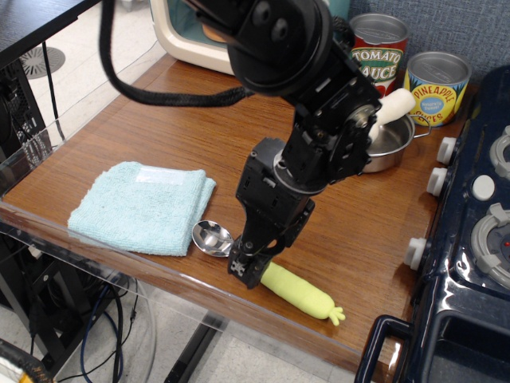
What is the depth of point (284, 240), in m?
0.416
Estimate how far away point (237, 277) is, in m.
0.382
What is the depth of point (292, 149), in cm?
30.9
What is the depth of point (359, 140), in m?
0.284
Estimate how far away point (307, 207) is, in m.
0.385
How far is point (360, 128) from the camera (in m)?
0.272
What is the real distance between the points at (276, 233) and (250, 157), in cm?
5.7
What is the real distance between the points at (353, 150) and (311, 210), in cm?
10.4
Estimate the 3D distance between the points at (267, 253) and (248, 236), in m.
0.026
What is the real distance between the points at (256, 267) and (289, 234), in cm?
7.1
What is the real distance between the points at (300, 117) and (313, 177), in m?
0.039
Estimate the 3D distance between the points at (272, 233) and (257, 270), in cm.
3.0
